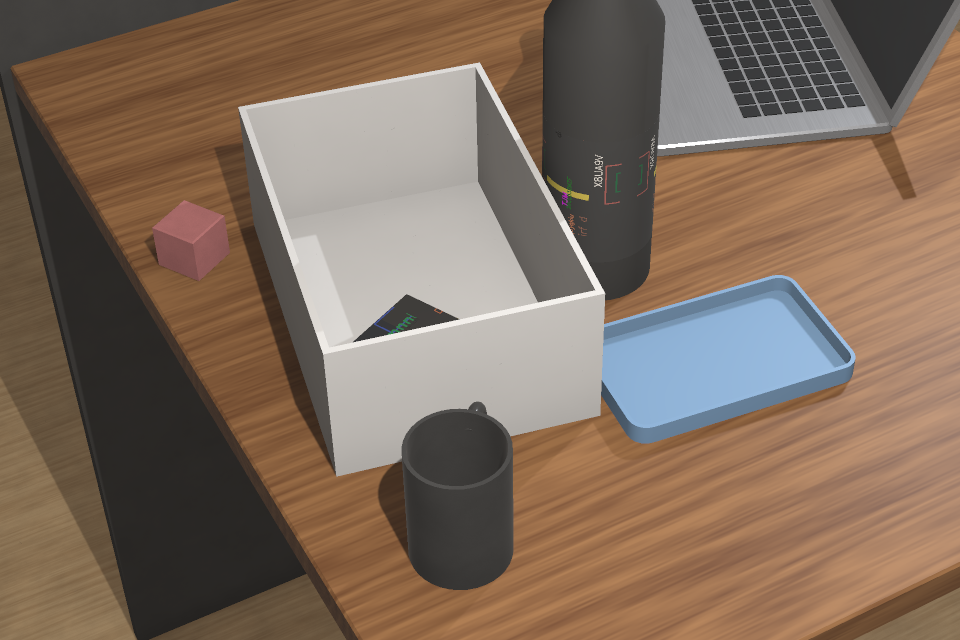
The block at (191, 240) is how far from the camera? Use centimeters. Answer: approx. 137 cm
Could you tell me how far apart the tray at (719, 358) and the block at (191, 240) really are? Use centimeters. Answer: approx. 42 cm
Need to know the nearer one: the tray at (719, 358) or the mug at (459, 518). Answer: the mug
